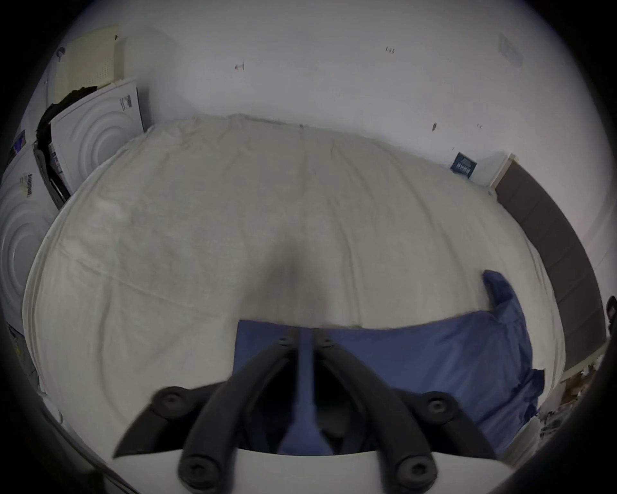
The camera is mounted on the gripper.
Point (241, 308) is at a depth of 0.19 meters.
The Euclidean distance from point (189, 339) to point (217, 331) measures 0.04 meters.
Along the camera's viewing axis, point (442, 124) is 0.63 meters out.
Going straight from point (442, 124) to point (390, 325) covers 1.03 meters.
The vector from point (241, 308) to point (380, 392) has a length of 0.18 meters.
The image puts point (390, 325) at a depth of 0.20 meters.
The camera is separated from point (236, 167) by 0.36 meters.
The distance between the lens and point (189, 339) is 0.16 meters.
